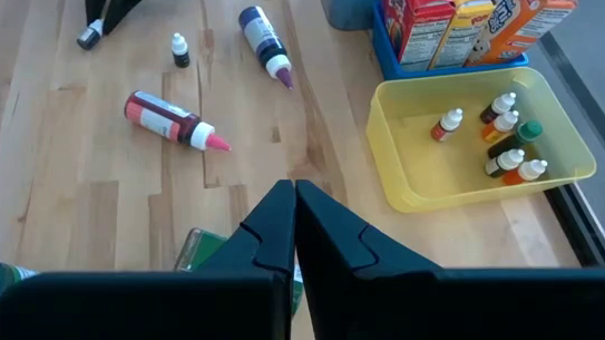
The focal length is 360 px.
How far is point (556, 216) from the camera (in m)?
0.370
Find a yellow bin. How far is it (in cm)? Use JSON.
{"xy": [432, 176], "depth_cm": 38.7}
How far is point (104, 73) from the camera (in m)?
0.435
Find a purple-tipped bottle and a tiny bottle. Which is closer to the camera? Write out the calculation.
Purple-tipped bottle: at (264, 42), depth ~ 42.5 cm
Tiny bottle: at (445, 127), depth ~ 38.4 cm
Compare the depths: 38.4 < 42.5
Closer: tiny bottle
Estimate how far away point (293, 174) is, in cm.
38.3
